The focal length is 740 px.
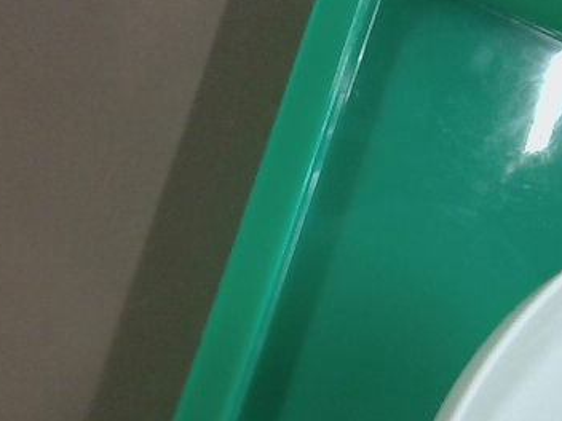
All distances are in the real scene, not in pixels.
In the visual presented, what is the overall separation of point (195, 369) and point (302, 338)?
49mm

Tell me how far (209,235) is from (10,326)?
0.065m

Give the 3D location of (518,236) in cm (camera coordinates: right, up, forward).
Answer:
(8.4, -0.9, 25.6)

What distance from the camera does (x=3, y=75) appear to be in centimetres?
22.5

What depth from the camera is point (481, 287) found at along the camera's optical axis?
10.01 inches

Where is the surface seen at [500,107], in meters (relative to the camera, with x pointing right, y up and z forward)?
(0.076, 0.036, 0.254)

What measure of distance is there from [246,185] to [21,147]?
6.8cm

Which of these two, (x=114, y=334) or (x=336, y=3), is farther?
(x=114, y=334)

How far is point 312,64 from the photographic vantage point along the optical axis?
21.0cm

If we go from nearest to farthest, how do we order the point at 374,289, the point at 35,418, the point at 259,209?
1. the point at 259,209
2. the point at 35,418
3. the point at 374,289

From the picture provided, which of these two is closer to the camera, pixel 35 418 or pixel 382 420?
pixel 35 418

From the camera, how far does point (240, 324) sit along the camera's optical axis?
205 mm

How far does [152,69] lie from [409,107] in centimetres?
8.4

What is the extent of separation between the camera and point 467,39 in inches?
9.89

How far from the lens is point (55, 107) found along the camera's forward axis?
22.9cm

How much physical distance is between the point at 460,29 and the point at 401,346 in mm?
110

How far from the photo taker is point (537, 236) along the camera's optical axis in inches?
10.13

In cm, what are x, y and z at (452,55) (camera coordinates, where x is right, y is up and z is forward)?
(5.8, 5.3, 25.0)

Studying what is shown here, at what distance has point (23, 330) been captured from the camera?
227 mm

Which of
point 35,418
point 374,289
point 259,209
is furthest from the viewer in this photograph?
point 374,289

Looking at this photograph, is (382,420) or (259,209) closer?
(259,209)

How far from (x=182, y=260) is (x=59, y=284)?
0.037 m

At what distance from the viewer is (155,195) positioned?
23.6 cm
